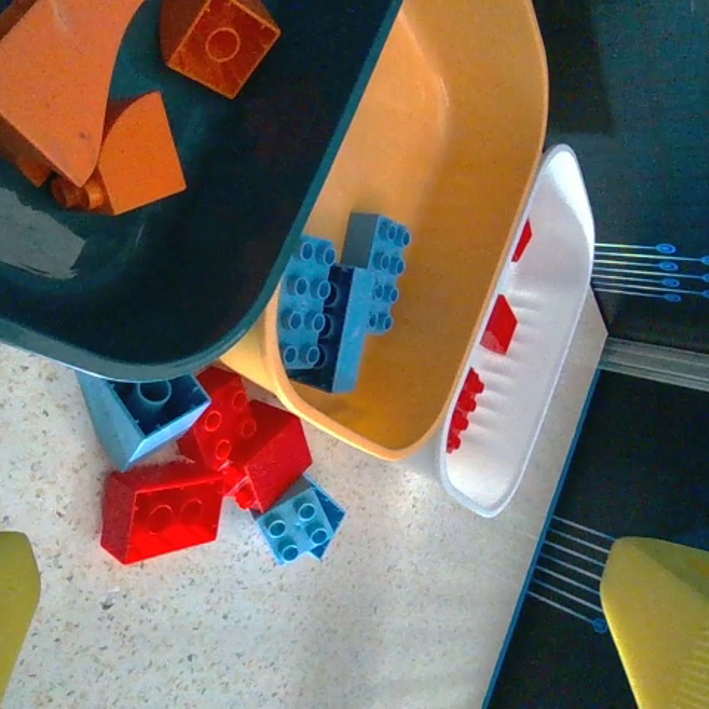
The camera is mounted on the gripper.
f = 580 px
* **forward reach from the fingertips to the yellow tub at pixel column 439, row 154:** 31.5 centimeters.
* **the yellow tub at pixel column 439, row 154 left or right of hand:** Right.
* **forward reach from the fingertips to the orange lego at pixel column 213, row 40:** 16.7 centimeters.
* **lateral move to align with the orange lego at pixel column 213, row 40:** 3.9 centimeters to the left.
* **range to the red lego at pixel column 160, row 508 from gripper tips:** 15.9 centimeters.
